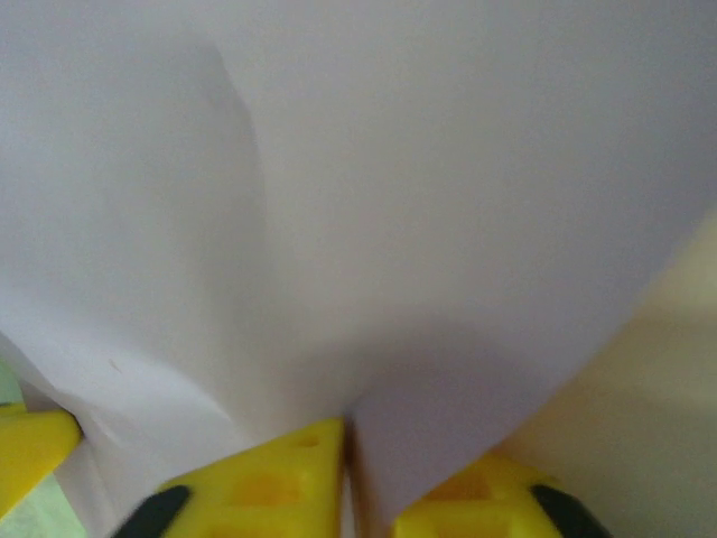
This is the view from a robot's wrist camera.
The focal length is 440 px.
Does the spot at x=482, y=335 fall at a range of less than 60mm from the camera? nope
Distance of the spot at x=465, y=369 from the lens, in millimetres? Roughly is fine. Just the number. 77
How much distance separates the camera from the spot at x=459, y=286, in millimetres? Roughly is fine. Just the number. 73
